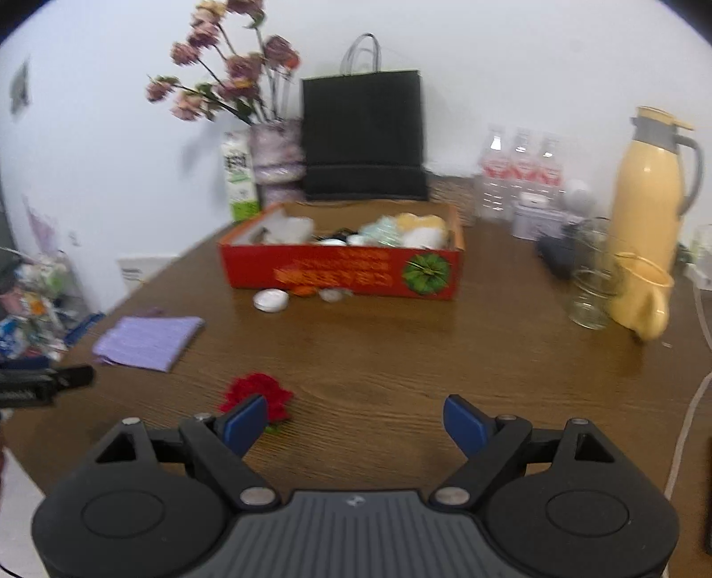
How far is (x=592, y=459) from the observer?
68 millimetres

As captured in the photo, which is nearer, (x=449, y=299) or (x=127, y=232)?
(x=449, y=299)

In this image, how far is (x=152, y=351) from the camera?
348 millimetres

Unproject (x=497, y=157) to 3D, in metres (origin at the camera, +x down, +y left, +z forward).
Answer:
(-0.348, -0.298, 0.596)

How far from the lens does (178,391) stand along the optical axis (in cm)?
30.1

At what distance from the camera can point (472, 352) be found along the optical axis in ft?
1.080

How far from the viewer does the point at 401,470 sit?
0.744ft

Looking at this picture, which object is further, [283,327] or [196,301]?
[196,301]

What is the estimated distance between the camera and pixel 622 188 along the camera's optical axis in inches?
14.49

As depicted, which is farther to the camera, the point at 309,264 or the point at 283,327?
the point at 309,264

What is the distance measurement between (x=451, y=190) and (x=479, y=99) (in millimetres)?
236

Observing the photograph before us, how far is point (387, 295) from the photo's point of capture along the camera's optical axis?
1.394ft

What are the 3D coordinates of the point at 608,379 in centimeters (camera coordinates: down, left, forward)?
(6.3, -26.9, 27.4)

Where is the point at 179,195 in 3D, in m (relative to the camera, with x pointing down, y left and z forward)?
(-0.403, 0.570, 0.900)

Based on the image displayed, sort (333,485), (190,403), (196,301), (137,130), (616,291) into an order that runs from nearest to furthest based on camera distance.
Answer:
(333,485)
(190,403)
(616,291)
(196,301)
(137,130)

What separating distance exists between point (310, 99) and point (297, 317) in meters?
0.485

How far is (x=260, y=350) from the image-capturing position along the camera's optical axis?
0.352 m

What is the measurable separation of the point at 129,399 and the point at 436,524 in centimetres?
36.1

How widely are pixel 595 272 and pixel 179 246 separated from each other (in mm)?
1159

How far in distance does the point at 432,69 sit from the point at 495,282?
50.4 cm

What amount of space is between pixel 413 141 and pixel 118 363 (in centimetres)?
61.7

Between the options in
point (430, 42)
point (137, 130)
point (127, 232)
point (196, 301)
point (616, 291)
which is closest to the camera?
point (616, 291)

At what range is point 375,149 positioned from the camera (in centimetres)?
59.7
